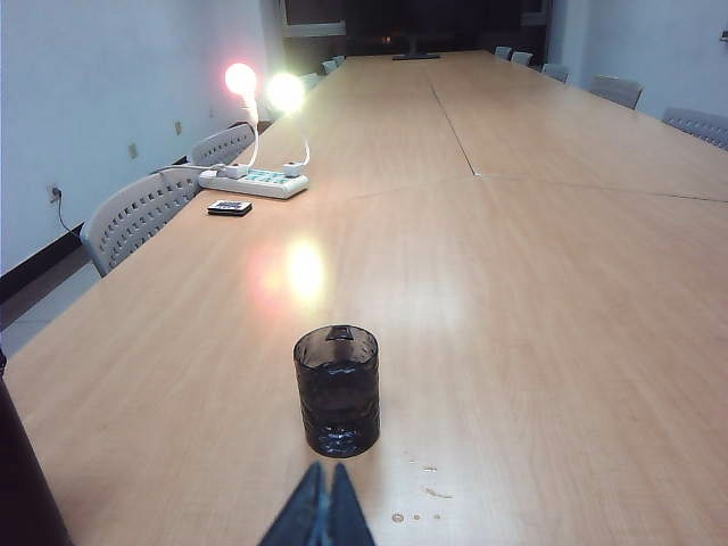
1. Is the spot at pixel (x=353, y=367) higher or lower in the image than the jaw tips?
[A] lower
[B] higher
[B]
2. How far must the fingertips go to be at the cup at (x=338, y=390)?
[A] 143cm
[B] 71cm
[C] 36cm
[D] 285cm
[C]
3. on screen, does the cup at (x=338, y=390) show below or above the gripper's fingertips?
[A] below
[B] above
[B]
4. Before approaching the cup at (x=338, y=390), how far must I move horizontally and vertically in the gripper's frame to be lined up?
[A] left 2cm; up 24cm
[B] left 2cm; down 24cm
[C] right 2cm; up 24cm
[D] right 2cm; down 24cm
[B]
